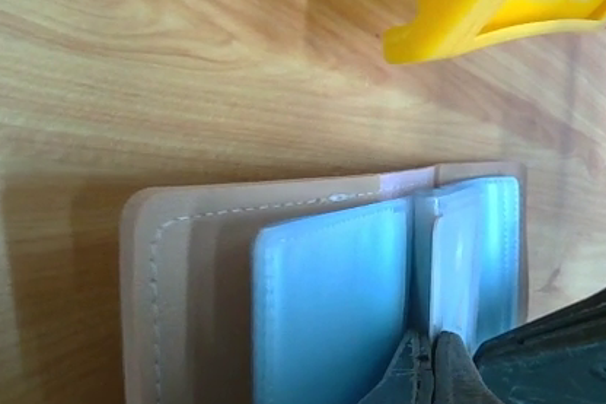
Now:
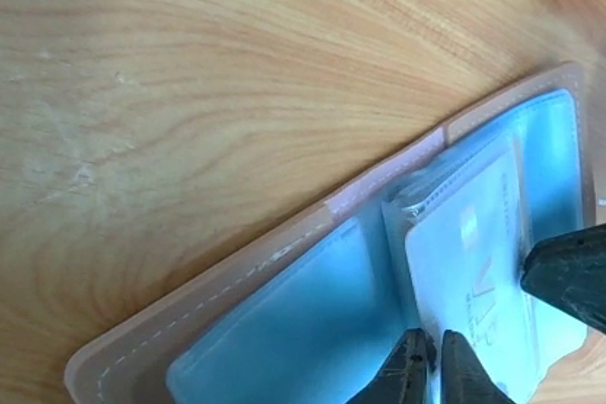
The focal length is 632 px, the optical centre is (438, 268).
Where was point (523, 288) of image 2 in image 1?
out of view
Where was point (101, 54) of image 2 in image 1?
out of view
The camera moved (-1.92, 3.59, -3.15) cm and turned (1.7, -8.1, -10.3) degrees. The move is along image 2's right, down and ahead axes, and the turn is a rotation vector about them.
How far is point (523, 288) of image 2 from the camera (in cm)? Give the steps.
Same point in image 1: out of view, so can't triangulate
Estimated depth ≈ 18.5 cm
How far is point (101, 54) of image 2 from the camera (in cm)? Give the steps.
Same point in image 1: out of view, so can't triangulate
Estimated depth ≈ 9.7 cm
